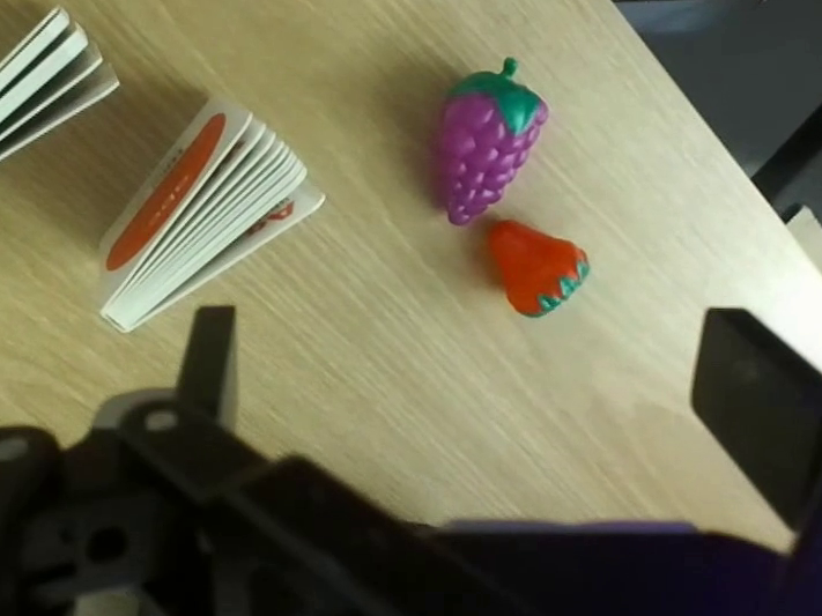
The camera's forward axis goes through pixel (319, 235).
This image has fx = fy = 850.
Operator: position of the purple grapes wrt camera, x right, y down, z forward, units mm?
Robot: [79, -41, 392]
